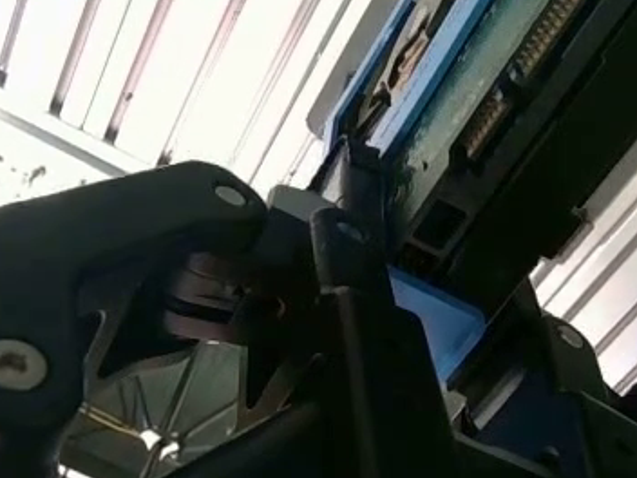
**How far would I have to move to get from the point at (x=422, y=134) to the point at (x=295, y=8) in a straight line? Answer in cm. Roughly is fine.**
Roughly 34 centimetres.

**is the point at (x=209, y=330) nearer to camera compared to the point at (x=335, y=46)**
Yes.

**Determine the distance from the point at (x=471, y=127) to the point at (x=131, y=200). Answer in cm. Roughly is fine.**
Roughly 6 centimetres.

